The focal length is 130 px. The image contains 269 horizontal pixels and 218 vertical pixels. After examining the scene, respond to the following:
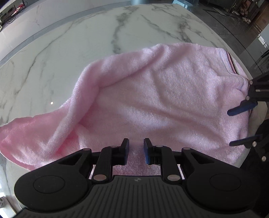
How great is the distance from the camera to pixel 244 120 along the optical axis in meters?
0.182

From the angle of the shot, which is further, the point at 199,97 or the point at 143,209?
the point at 199,97

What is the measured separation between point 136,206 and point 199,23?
524mm

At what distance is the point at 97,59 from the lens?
22.6 centimetres

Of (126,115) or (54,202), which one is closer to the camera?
(54,202)

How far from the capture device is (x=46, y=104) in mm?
185

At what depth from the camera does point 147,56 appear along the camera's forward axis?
0.677 feet

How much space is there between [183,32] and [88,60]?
0.900 feet

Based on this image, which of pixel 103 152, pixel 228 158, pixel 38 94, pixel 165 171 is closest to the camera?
pixel 165 171

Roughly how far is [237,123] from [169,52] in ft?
0.634

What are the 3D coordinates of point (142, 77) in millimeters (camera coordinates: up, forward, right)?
(57, 205, 10)

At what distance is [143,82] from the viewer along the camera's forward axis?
20.1 centimetres

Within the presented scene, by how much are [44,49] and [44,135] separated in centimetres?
23.4

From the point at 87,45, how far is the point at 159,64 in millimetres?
165

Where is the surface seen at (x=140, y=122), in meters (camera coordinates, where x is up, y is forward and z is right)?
(-0.014, 0.175, 0.006)

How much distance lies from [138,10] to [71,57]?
0.273m

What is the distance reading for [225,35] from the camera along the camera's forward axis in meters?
1.083

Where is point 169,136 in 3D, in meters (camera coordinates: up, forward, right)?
(-0.036, 0.175, 0.048)

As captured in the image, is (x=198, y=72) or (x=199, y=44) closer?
(x=198, y=72)

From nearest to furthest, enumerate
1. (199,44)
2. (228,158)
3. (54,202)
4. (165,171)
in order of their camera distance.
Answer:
(54,202), (165,171), (228,158), (199,44)

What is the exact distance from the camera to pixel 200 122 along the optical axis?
19.0cm

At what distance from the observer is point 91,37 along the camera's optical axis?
246 millimetres

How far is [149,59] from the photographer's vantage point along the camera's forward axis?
208 mm
